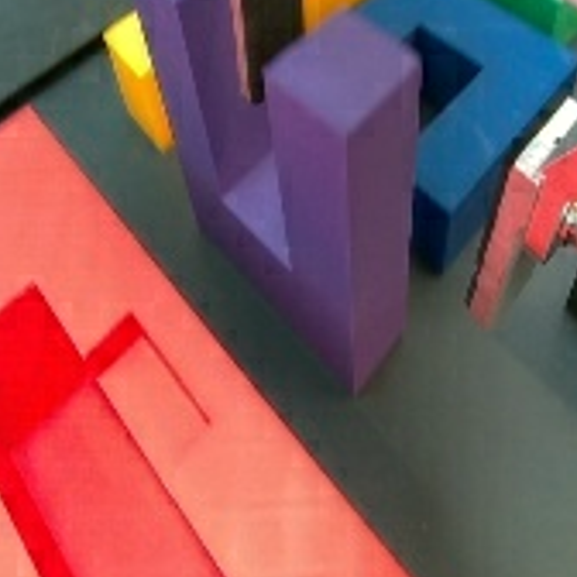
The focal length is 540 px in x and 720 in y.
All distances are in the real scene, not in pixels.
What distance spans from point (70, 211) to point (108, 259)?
2.4 cm

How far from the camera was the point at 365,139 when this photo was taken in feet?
0.444

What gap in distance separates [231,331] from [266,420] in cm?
8.3

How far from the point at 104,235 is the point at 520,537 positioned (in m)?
0.159

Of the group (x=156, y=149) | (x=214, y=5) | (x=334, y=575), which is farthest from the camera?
(x=156, y=149)

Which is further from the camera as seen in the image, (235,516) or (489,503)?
(489,503)

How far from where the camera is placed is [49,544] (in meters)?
0.179

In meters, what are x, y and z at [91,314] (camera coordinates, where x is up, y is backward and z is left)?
(-0.006, -0.171, 0.060)

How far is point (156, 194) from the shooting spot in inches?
10.60

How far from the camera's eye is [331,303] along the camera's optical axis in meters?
0.182

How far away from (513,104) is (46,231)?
18.9 centimetres

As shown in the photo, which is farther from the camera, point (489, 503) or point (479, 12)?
point (479, 12)

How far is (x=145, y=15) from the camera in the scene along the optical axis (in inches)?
7.25

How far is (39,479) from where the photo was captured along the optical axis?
198mm

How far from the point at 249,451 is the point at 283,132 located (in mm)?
66

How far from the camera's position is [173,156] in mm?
280

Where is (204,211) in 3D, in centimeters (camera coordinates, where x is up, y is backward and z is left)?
(2.5, -23.7, 3.6)

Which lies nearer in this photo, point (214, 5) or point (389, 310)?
point (214, 5)

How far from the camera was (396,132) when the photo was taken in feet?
0.474

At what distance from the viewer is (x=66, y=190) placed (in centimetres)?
19.7

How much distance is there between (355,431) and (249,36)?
111 mm

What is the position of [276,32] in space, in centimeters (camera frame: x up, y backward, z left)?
(5.9, -16.4, 0.3)

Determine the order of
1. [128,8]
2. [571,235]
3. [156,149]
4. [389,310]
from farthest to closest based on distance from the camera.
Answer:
[128,8]
[156,149]
[389,310]
[571,235]
